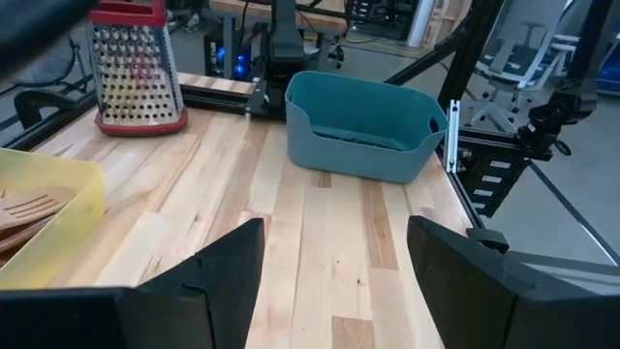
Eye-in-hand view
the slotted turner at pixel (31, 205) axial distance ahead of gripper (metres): 0.244
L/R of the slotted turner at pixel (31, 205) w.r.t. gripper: left
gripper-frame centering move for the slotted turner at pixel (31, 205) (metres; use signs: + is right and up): -0.351, -0.104
